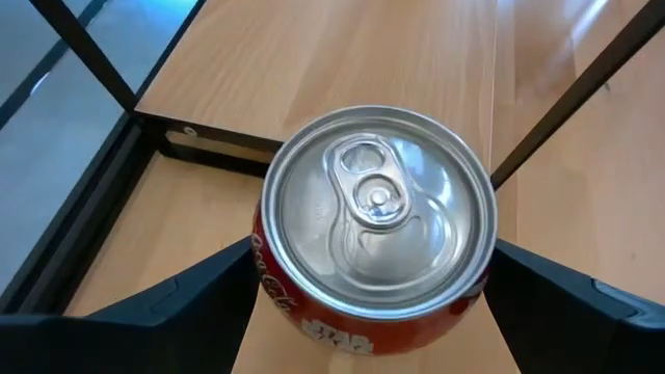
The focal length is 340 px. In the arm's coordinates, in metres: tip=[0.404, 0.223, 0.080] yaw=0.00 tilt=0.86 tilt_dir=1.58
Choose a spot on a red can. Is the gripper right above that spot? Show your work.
Red can: at (376, 231)
Where the gripper would land: (366, 249)
Error right in the image: about -0.001 m
Error up in the image: about -0.008 m (as if seen from straight overhead; perspective puts the point's pixel above the landing spot)
Image right, in the arm's axes = (cos(yaw), sin(yaw)) = (cos(0.00), sin(0.00)) = (1.000, 0.000)
Image up, in the arm's axes = (-sin(yaw), cos(yaw)) = (0.000, 1.000)
Move = error right * image right + error up * image up = -0.001 * (1.000, 0.000) + (-0.008) * (0.000, 1.000) = (-0.001, -0.008) m
New position = tip + move = (0.404, 0.223) + (-0.001, -0.008) = (0.403, 0.215) m
Length of the move = sqrt((-0.001)^2 + (-0.008)^2) = 0.008 m
Lined up (within 0.02 m)? 0.008 < 0.02, so yes
